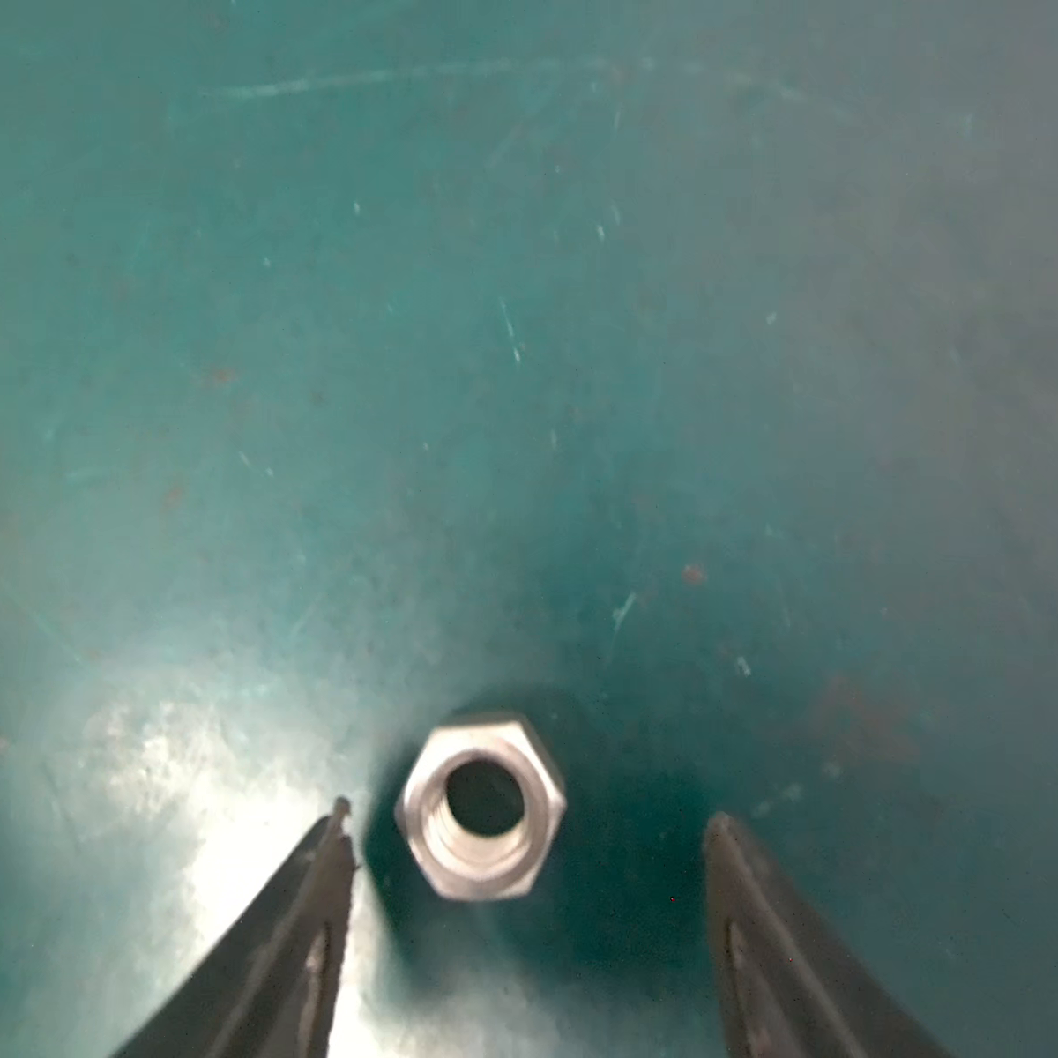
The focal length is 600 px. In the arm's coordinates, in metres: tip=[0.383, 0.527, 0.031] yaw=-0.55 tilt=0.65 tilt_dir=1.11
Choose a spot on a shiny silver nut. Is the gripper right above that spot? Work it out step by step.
Shiny silver nut: pixel (480, 805)
Spot straight below the gripper: (510, 851)
Gap right in the picture: about -0.006 m
Gap up in the picture: about 0.004 m
Picture right, in the arm's axes = (cos(yaw), sin(yaw)) = (cos(-0.55), sin(-0.55)) = (0.853, -0.523)
Picture up, in the arm's axes = (-sin(yaw), cos(yaw)) = (0.523, 0.853)
Move = gap right * picture right + gap up * picture up = -0.006 * (0.853, -0.523) + 0.004 * (0.523, 0.853) = (-0.003, 0.007) m
New position = tip + move = (0.383, 0.527) + (-0.003, 0.007) = (0.380, 0.534) m
Distance to move = sqrt((-0.003)^2 + 0.007^2) = 0.008 m
Lined up (within 0.02 m)? 0.008 < 0.02, so yes
